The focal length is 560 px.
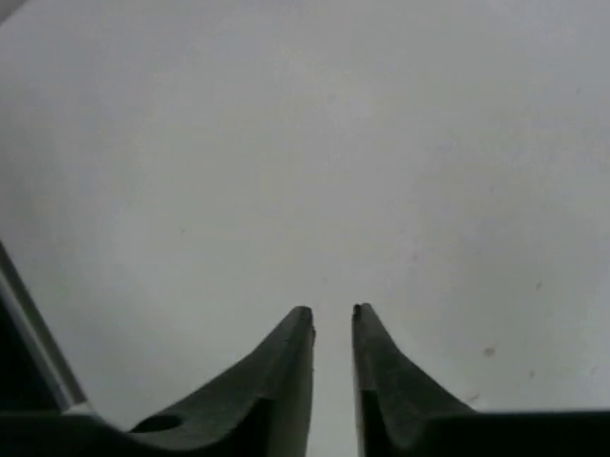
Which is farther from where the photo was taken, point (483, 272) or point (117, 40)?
point (117, 40)

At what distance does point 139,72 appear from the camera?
1.542ft

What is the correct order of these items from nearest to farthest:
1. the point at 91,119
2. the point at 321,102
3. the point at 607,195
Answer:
the point at 607,195 < the point at 321,102 < the point at 91,119

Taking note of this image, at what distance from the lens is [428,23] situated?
0.391 metres

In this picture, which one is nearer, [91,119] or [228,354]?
[228,354]

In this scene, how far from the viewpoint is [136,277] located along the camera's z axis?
39.3cm

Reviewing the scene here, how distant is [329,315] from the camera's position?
33.3 centimetres

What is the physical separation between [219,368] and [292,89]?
7.94 inches

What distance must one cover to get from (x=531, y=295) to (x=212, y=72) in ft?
0.951

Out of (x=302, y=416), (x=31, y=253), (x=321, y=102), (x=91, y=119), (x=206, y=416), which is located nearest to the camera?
(x=206, y=416)

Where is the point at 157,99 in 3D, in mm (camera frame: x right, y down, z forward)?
(-115, -101, 451)

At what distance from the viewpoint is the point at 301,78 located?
410 millimetres

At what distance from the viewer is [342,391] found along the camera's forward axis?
31.2 centimetres

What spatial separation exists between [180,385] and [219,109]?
20.2cm

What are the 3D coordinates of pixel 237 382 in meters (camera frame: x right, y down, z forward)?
(-0.011, 0.026, 0.093)

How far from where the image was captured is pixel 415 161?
1.155ft

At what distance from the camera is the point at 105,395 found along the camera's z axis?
365 mm

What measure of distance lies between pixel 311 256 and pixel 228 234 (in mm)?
63

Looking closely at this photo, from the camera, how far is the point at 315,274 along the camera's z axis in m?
0.346

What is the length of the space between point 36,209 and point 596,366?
408 mm

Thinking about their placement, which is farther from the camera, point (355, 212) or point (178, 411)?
point (355, 212)

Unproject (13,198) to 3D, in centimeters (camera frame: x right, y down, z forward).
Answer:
(-23.1, -2.4, 46.3)

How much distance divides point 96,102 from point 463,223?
0.319m
